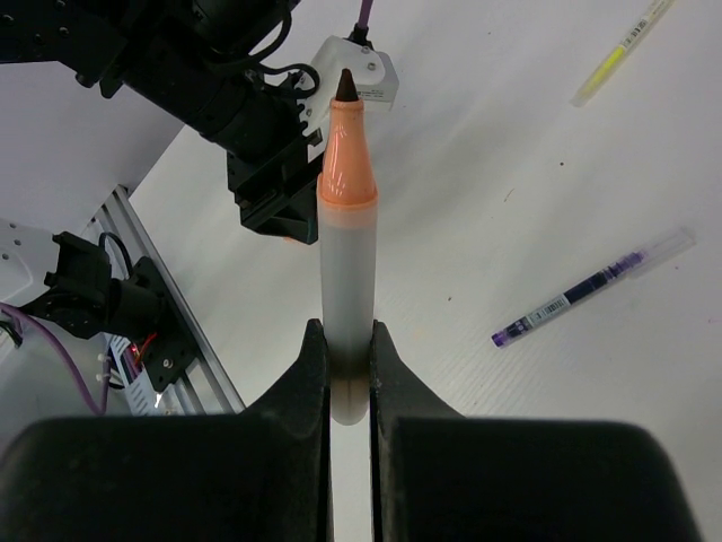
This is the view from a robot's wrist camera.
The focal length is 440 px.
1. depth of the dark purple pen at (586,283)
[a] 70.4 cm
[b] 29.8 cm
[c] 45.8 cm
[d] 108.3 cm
b
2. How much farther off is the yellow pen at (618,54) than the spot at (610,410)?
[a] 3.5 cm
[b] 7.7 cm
b
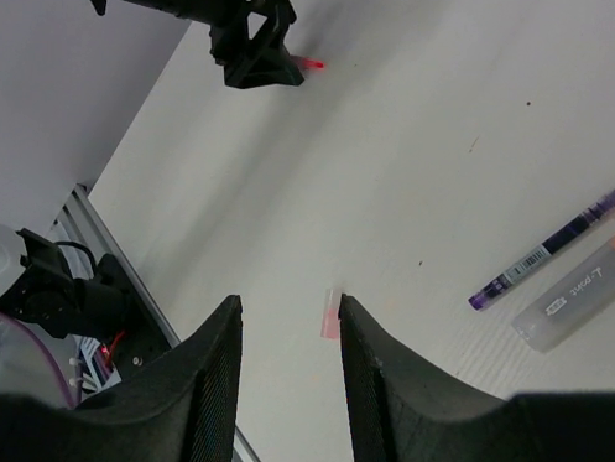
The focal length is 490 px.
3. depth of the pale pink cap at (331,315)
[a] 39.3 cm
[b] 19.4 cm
a
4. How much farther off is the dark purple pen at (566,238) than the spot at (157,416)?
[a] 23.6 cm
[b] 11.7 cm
a
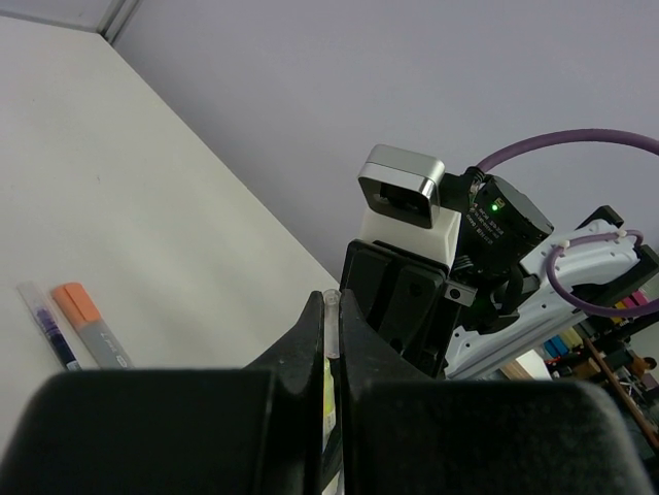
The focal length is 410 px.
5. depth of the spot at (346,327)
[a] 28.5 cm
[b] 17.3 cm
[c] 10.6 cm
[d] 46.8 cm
c
